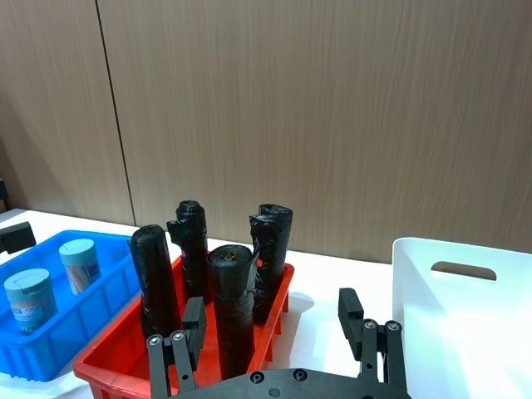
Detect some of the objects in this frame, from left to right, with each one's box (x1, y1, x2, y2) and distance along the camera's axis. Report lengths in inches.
- blue plastic basket: [0, 230, 139, 382]; 14.2 in
- blue lidded canister: [3, 268, 57, 333]; 15.7 in
- blue lidded canister: [59, 239, 101, 295]; 19.4 in
- red plastic basket: [73, 258, 294, 399]; 14.3 in
- black plastic bag roll: [130, 224, 181, 339]; 15.2 in
- black plastic bag roll: [167, 200, 211, 303]; 17.8 in
- black plastic bag roll: [209, 245, 255, 380]; 12.1 in
- black plastic bag roll: [249, 204, 293, 323]; 16.6 in
- white plastic bin: [392, 238, 532, 399]; 17.1 in

